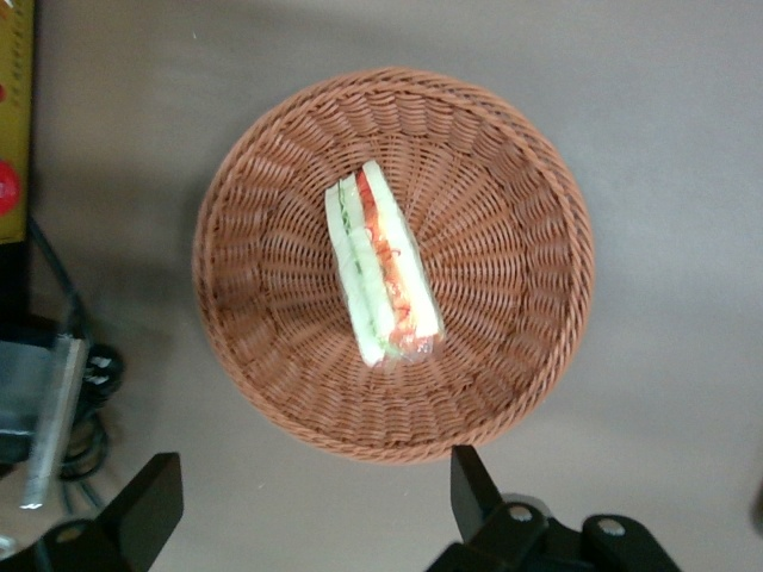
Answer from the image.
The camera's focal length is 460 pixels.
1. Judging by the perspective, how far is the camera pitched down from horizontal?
77°
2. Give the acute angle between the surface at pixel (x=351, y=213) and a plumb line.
42°
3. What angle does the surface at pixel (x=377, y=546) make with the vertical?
90°
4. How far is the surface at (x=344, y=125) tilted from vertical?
28°
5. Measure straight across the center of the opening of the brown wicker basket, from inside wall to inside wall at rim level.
27.4 cm
